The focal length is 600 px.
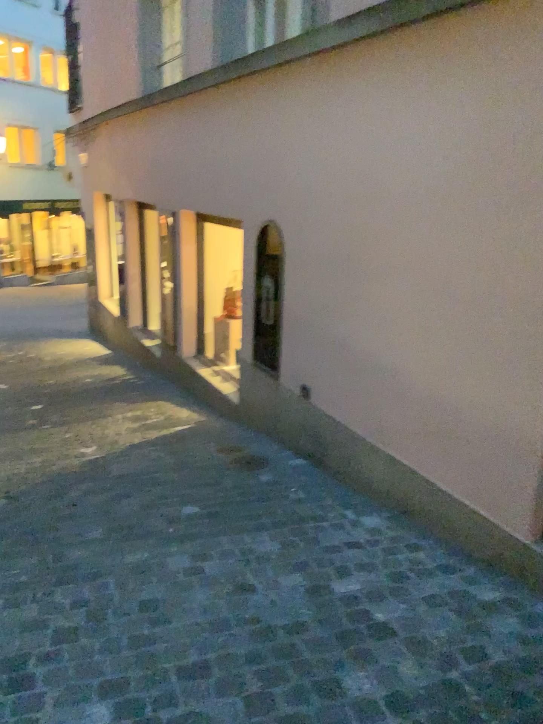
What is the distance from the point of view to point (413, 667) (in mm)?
1895

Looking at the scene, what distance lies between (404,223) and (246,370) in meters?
2.27

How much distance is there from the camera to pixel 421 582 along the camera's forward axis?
238 centimetres

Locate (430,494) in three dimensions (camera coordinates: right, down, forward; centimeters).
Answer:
(77, 68, 290)

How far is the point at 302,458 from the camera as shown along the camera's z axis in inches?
155

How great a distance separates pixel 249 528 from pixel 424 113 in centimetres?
210

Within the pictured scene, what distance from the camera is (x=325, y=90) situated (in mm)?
3434

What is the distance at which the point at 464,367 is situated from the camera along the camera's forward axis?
8.59 ft

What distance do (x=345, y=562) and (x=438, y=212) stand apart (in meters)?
1.58

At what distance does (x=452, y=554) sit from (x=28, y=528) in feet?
6.64

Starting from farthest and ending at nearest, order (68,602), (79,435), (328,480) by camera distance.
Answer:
(79,435), (328,480), (68,602)

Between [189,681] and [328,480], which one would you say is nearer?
[189,681]

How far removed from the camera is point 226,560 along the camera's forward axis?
2607 mm

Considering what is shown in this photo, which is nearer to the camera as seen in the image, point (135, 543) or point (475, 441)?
point (475, 441)

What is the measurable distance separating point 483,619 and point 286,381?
7.73ft

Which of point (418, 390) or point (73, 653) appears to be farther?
point (418, 390)

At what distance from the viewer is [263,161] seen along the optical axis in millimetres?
4270

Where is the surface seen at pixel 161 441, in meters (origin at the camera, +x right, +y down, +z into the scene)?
(-0.79, 0.63, 4.32)

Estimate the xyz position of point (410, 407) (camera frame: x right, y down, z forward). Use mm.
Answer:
(699, 266, 2998)

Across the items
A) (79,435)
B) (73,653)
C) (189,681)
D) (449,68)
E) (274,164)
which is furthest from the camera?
(79,435)

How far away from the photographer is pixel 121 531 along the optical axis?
2.91 meters

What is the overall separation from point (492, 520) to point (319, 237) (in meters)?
1.89

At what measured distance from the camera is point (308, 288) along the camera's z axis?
3.82 metres
